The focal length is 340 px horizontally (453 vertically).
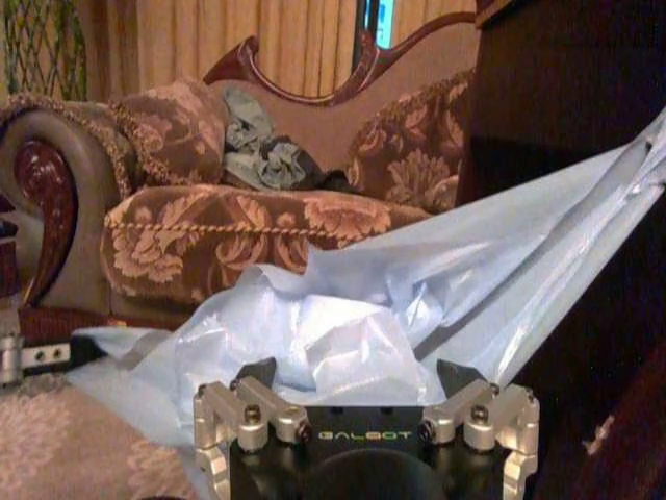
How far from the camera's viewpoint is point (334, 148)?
1.67 metres

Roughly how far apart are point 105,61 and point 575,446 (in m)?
2.67

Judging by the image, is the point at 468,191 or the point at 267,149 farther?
the point at 267,149

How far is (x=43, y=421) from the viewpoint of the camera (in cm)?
88.9

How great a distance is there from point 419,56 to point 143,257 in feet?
4.72

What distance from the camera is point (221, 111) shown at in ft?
4.70

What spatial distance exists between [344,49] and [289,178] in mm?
1084

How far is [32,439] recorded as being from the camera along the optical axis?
2.768 feet

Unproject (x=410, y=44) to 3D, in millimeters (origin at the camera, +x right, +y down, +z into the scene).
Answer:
(372, -809, 1707)

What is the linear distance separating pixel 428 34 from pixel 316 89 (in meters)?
0.80

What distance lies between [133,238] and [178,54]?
1.69 meters

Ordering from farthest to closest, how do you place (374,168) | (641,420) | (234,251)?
(374,168)
(234,251)
(641,420)

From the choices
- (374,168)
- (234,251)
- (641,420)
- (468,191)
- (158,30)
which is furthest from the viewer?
(158,30)

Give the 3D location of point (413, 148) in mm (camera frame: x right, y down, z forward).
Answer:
(326, -347, 1439)

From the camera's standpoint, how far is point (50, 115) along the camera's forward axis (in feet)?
2.90

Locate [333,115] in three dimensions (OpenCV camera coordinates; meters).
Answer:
(-0.018, -0.535, 1.700)

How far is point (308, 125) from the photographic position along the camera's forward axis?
5.526 ft

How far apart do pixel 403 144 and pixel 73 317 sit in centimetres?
125.9

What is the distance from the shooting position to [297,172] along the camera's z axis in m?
1.47

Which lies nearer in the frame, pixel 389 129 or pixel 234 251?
pixel 234 251

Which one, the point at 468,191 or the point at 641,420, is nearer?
the point at 641,420

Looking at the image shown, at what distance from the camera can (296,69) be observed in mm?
2216

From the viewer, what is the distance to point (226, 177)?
4.258 ft
